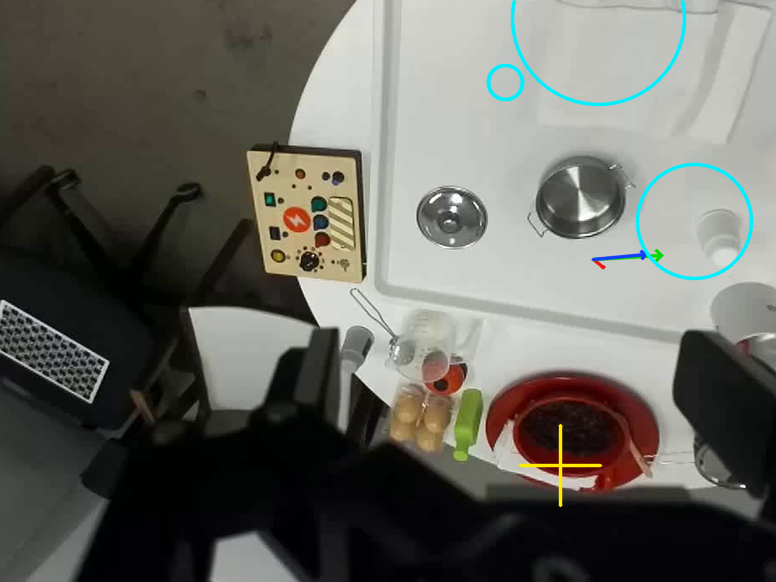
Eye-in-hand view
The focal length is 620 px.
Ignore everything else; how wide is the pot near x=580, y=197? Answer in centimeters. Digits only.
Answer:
10.2
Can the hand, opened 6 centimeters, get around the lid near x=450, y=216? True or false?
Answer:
false
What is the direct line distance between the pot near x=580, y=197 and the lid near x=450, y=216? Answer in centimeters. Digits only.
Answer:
16.9
